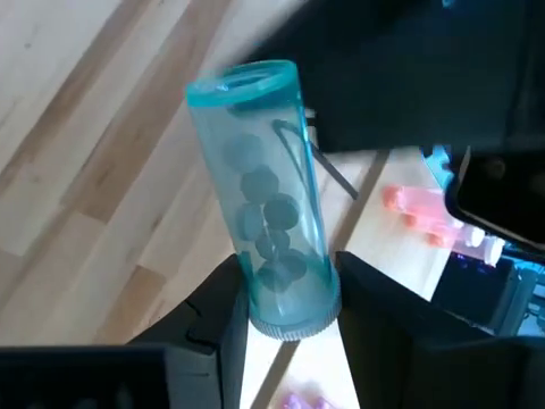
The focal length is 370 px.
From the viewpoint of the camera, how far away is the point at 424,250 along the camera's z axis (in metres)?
0.402

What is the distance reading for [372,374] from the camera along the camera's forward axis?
2.96 inches

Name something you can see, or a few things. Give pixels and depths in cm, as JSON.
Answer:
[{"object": "translucent teal-green medicine bottle", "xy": [268, 206], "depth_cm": 8.1}]

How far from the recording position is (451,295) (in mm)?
2726

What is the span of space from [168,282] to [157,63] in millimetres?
209

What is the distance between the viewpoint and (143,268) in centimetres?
34.7

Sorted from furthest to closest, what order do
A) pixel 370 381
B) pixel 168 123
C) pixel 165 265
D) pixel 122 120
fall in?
pixel 165 265, pixel 168 123, pixel 122 120, pixel 370 381

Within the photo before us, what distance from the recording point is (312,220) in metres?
0.086

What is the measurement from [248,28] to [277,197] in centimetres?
34.4

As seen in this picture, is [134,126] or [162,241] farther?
[162,241]

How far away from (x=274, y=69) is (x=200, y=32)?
0.989 feet

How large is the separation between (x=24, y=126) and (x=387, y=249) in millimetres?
319

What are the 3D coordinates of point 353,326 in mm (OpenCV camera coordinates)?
(18, 28, 84)

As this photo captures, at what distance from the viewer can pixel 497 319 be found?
8.274 feet

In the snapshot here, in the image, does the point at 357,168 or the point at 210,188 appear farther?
the point at 210,188

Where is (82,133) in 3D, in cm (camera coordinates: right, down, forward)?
(-15.3, -5.7, 28.9)

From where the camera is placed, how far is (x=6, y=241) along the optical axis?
10.50 inches

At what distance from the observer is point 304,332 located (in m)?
0.089
